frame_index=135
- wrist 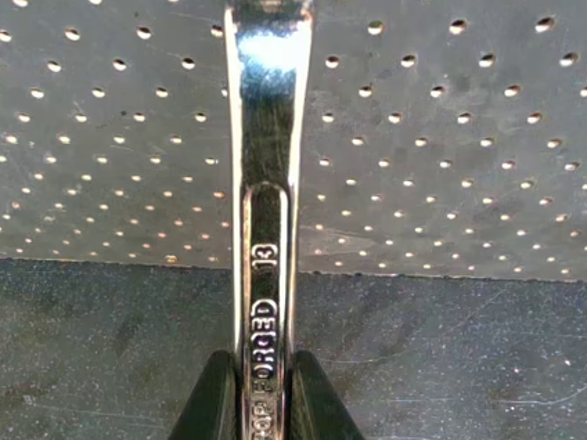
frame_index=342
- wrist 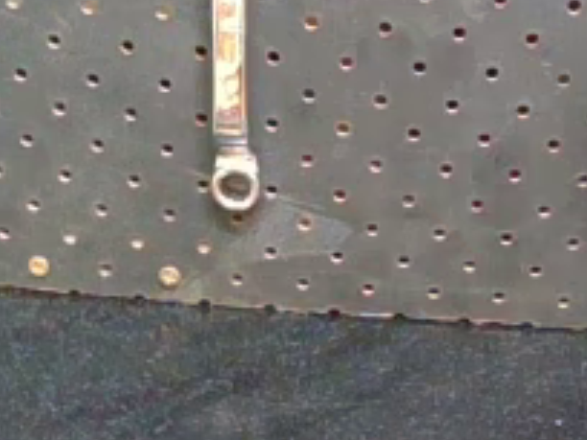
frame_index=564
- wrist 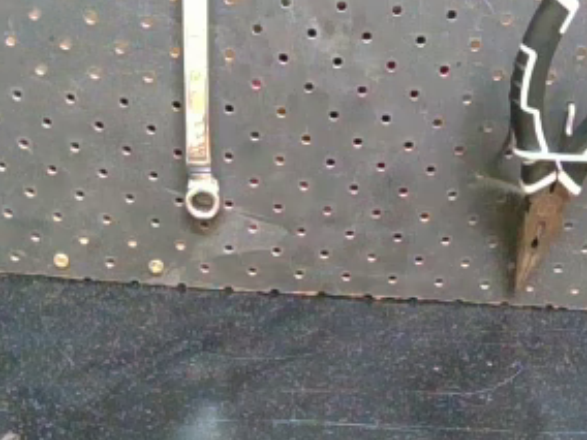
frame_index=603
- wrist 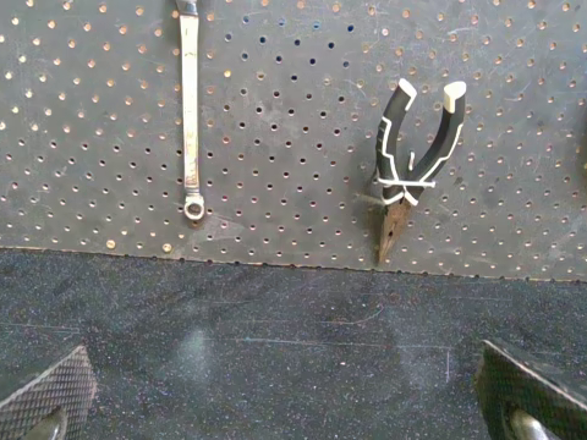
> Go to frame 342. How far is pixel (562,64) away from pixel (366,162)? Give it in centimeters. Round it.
Roughly 8 cm
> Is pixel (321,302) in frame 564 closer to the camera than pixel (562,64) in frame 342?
No
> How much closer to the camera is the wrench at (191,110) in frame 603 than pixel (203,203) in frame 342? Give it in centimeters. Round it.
6 cm
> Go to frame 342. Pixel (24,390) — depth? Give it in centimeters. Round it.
Roughly 34 cm
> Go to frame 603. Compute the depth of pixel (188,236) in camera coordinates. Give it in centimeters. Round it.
Roughly 36 cm
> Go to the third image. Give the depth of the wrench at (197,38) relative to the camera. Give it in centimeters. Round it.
Roughly 32 cm
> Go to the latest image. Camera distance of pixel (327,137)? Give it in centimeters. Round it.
Roughly 33 cm
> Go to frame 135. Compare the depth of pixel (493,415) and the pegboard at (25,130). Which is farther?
Pixel (493,415)
